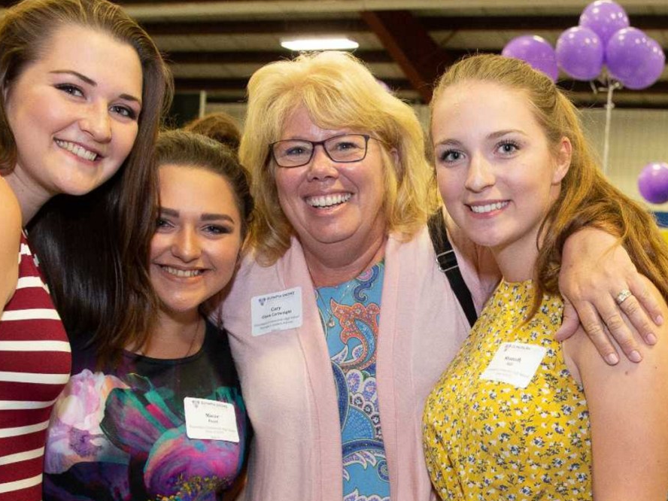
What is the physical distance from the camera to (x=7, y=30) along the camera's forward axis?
1826 mm

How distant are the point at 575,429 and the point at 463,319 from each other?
0.68 meters

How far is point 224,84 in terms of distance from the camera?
50.4ft

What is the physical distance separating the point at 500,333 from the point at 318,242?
0.70 meters

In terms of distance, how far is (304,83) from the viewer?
249 centimetres

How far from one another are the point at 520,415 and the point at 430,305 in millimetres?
642

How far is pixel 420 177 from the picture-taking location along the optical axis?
2594 mm

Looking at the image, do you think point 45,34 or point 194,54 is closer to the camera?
point 45,34

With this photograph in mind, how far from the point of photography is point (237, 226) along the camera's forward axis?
247 cm

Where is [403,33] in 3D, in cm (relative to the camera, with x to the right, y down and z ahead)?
(93, -290, 1129)

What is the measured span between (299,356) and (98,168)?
832mm

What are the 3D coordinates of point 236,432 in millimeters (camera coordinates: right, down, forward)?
(-273, 510, 2379)

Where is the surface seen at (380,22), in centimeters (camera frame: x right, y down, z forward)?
(59, -294, 1084)

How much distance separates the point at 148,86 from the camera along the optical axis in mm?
2100

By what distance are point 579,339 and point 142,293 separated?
117 centimetres

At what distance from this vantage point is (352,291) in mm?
2516

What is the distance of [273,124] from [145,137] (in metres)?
0.49

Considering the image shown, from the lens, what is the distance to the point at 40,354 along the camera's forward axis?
5.57 feet

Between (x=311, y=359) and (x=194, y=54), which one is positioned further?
(x=194, y=54)

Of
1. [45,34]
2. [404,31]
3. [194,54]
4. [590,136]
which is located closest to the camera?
[45,34]

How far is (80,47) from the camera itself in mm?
1837

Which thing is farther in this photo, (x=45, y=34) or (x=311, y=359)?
(x=311, y=359)

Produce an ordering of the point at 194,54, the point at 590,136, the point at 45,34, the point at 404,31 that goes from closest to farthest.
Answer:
the point at 45,34
the point at 590,136
the point at 404,31
the point at 194,54
